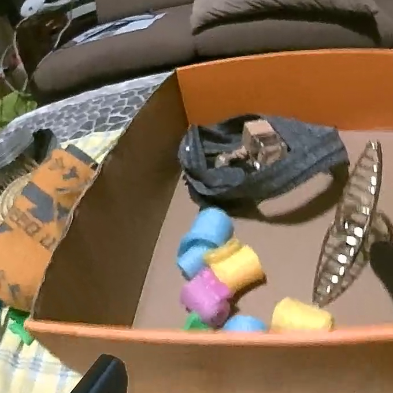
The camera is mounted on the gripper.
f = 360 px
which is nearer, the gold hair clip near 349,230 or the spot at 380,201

the gold hair clip near 349,230

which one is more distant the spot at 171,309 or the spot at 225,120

the spot at 225,120

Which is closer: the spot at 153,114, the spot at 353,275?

the spot at 353,275

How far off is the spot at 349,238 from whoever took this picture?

0.226 m

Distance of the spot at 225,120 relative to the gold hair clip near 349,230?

0.202 m

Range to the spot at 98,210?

0.235 m

